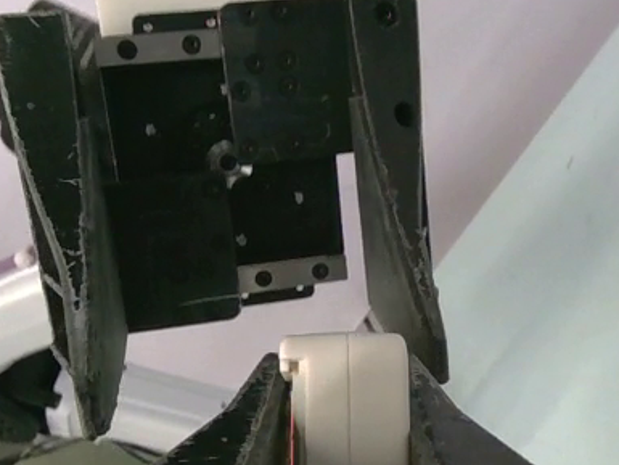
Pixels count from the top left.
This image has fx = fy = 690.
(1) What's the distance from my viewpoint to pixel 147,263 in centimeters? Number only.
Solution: 22.8
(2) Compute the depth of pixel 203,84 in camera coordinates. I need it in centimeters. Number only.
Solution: 23.5
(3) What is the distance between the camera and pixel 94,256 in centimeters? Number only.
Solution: 18.4
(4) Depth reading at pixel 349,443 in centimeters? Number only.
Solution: 10.7
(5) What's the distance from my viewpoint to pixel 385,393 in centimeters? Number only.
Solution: 11.0
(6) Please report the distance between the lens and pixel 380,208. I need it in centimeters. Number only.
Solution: 19.4
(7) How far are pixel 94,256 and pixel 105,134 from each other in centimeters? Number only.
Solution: 5.9
